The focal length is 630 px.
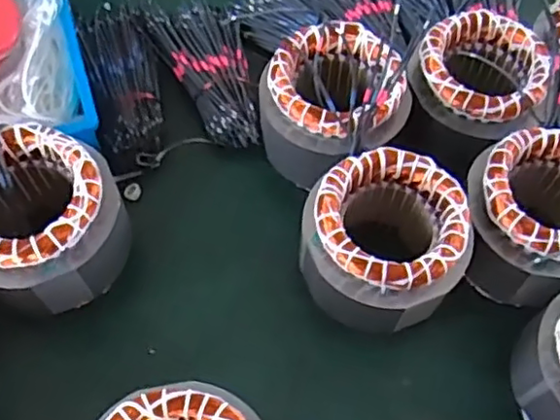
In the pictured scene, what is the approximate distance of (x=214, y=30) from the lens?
0.762 metres

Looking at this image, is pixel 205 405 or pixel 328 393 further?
pixel 328 393

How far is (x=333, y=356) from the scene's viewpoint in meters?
0.602

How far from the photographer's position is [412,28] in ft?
2.540

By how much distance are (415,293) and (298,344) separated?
0.130 meters

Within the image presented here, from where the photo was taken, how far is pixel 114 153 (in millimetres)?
683

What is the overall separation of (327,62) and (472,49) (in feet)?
0.522

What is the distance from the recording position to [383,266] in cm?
50.8

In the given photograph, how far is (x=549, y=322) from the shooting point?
52.6cm

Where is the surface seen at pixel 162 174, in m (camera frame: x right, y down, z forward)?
(-0.131, -0.040, 0.708)

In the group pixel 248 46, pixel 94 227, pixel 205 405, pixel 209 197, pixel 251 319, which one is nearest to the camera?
pixel 205 405

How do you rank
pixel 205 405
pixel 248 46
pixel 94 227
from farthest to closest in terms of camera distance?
pixel 248 46
pixel 94 227
pixel 205 405

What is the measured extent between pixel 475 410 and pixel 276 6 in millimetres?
522

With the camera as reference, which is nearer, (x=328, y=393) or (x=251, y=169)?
(x=328, y=393)

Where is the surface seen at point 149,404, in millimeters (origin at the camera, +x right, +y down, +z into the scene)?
(-94, 140, 454)

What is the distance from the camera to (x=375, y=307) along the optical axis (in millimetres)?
550

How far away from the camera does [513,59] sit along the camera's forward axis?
26.11 inches

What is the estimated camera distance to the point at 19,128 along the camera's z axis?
560 millimetres

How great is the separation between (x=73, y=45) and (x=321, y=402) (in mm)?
457

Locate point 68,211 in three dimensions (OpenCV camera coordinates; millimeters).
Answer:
(-175, 1, 525)

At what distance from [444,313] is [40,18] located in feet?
1.709

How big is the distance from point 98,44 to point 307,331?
16.32 inches

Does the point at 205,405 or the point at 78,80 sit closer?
the point at 205,405
